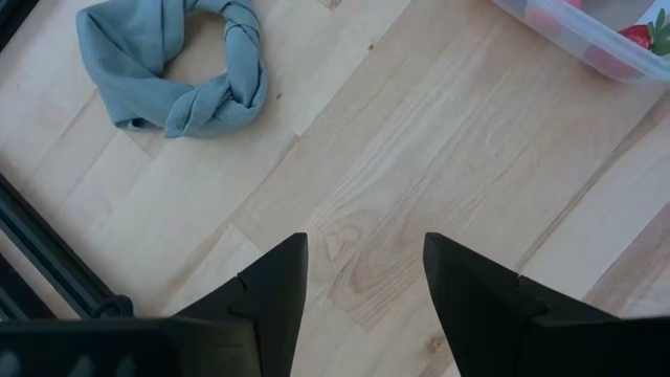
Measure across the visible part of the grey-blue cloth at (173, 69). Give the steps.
Actual size: about 13.0 cm
Edge pixels: (87, 69), (264, 69)
Size in the image = 264 - 87 = 177 px
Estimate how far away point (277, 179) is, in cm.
27.8
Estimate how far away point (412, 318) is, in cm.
25.2
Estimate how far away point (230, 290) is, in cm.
6.7
